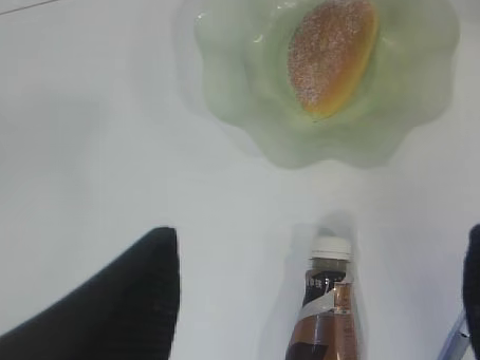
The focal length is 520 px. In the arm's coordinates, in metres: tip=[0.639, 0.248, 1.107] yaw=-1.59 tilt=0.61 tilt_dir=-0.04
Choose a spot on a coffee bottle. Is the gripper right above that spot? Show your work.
Coffee bottle: pixel (322, 335)
Where the gripper would land: (310, 258)
Gap right in the image ≈ 0.009 m
Gap up in the image ≈ -0.054 m
Image right, in the arm's axes = (cos(yaw), sin(yaw)) = (cos(-1.59), sin(-1.59)) = (-0.019, -1.000)
Image up, in the arm's axes = (-sin(yaw), cos(yaw)) = (1.000, -0.019)
Move = gap right · image right + gap up · image up = 0.009 · (-0.019, -1.000) + (-0.054) · (1.000, -0.019) = (-0.054, -0.008) m
Goal = tip + move = (0.639, 0.248) + (-0.054, -0.008) = (0.585, 0.240) m
Length of the move = √((-0.054)² + (-0.008)²) = 0.055 m
Lined up (within 0.02 m)? 0.055 ≥ 0.02, so no
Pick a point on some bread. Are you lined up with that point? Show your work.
Bread: pixel (332, 53)
Where the gripper would land: (310, 258)
Gap right in the image ≈ 0.016 m
Gap up in the image ≈ 0.158 m
Image right, in the arm's axes = (cos(yaw), sin(yaw)) = (cos(-1.59), sin(-1.59)) = (-0.019, -1.000)
Image up, in the arm's axes = (-sin(yaw), cos(yaw)) = (1.000, -0.019)
Move = gap right · image right + gap up · image up = 0.016 · (-0.019, -1.000) + 0.158 · (1.000, -0.019) = (0.158, -0.019) m
Goal = tip + move = (0.639, 0.248) + (0.158, -0.019) = (0.797, 0.229) m
Length of the move = √(0.158² + (-0.019)²) = 0.159 m
Lined up (within 0.02 m)? 0.159 ≥ 0.02, so no
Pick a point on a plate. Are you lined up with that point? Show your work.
Plate: pixel (418, 92)
Where the gripper would land: (310, 258)
Gap right in the image ≈ 0.091 m
Gap up in the image ≈ 0.140 m
Image right, in the arm's axes = (cos(yaw), sin(yaw)) = (cos(-1.59), sin(-1.59)) = (-0.019, -1.000)
Image up, in the arm's axes = (-sin(yaw), cos(yaw)) = (1.000, -0.019)
Move = gap right · image right + gap up · image up = 0.091 · (-0.019, -1.000) + 0.140 · (1.000, -0.019) = (0.138, -0.094) m
Goal = tip + move = (0.639, 0.248) + (0.138, -0.094) = (0.777, 0.154) m
Length of the move = √(0.138² + (-0.094)²) = 0.167 m
Lined up (within 0.02 m)? 0.167 ≥ 0.02, so no
